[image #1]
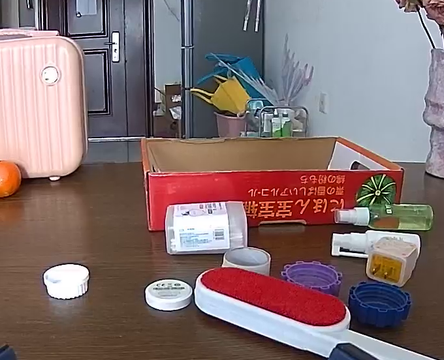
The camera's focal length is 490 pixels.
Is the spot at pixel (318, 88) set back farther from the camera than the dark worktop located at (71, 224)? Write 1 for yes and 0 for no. 1
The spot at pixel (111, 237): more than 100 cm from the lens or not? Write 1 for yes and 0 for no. 0
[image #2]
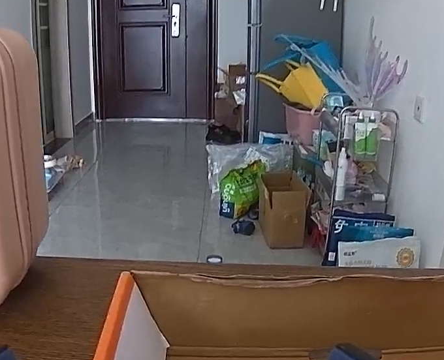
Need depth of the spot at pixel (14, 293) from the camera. approximately 40 cm
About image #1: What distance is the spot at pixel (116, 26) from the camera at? approximately 477 cm
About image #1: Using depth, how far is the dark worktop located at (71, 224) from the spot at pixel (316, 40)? approximately 196 cm
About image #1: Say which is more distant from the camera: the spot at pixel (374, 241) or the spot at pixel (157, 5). the spot at pixel (157, 5)
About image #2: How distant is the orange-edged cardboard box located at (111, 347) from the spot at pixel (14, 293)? approximately 21 cm
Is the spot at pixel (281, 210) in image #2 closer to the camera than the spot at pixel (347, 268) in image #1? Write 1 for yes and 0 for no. 0
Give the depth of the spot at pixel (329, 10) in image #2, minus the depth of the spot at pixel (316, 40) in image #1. 45 cm
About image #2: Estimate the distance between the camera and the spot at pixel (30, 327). approximately 36 cm
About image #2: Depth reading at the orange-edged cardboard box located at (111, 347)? approximately 24 cm
